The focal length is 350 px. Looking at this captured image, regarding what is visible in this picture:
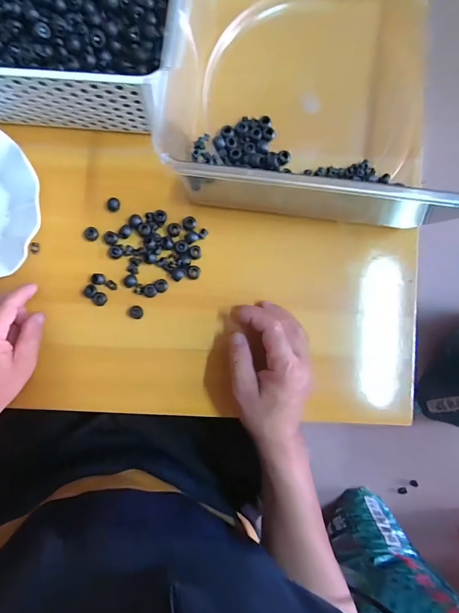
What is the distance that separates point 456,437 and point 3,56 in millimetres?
1248

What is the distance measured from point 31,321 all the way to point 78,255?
0.301 ft

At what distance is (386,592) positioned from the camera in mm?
677

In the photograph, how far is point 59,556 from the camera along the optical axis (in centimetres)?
24.1

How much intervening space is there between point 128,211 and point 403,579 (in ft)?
2.69

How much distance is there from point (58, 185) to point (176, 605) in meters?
0.40

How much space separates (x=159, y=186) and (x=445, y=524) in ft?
4.91

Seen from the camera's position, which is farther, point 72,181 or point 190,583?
point 72,181

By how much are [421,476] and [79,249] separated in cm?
132.4

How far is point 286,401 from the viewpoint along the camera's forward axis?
13.27 inches

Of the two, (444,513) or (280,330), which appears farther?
(444,513)

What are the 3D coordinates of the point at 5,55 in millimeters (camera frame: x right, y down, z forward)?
(-235, -258, 346)

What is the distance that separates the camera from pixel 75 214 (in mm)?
385

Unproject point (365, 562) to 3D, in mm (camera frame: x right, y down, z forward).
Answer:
(267, 526, 748)

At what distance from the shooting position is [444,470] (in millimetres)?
1162

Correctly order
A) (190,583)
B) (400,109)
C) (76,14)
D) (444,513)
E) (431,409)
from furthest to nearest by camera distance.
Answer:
1. (444,513)
2. (431,409)
3. (400,109)
4. (76,14)
5. (190,583)

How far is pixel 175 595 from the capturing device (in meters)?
0.22

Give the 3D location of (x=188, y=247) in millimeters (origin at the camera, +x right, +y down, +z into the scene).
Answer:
(-51, -64, 391)

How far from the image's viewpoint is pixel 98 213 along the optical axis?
39.0 cm

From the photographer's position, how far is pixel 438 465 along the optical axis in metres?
1.16

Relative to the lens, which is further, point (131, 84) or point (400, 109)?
point (400, 109)

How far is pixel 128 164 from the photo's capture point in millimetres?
393

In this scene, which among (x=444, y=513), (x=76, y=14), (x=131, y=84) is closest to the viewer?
(x=131, y=84)
